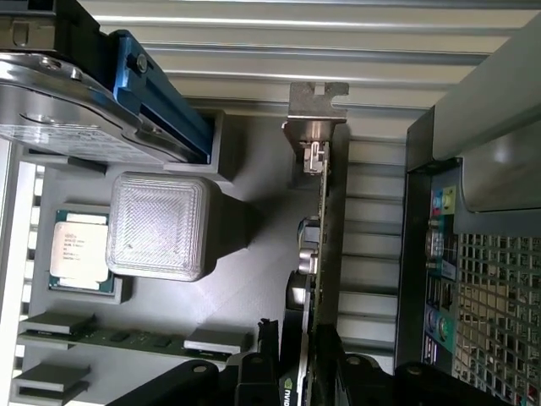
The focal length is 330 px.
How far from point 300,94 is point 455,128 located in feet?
0.274

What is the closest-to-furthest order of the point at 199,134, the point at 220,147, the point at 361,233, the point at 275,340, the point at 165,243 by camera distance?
1. the point at 165,243
2. the point at 275,340
3. the point at 199,134
4. the point at 220,147
5. the point at 361,233

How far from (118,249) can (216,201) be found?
29 millimetres

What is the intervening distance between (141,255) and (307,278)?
0.220ft

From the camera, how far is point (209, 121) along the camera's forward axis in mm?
195

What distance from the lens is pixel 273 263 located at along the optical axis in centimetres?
22.5

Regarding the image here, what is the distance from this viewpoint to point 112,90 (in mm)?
100

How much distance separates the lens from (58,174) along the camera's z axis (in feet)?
0.801

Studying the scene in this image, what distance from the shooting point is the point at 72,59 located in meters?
0.085

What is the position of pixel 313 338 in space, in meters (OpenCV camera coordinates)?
(0.016, 0.050, 0.126)

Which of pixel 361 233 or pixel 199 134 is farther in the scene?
pixel 361 233

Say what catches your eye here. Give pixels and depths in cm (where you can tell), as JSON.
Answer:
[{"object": "narrow green RAM stick", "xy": [128, 341], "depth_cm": 21.6}, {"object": "gpu", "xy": [324, 212]}, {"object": "blue rail", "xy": [161, 94], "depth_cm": 12.5}, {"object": "pale ribbed block", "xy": [161, 223], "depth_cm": 8.8}, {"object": "processor chip", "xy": [80, 249], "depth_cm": 22.4}]

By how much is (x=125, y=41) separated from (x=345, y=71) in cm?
17.2

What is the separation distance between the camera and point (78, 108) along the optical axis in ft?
0.339

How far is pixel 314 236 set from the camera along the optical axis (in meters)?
0.130

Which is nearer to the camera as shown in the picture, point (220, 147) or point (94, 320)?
point (220, 147)

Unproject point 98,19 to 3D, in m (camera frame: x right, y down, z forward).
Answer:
(-0.135, -0.148, 0.260)

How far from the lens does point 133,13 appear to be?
256 millimetres
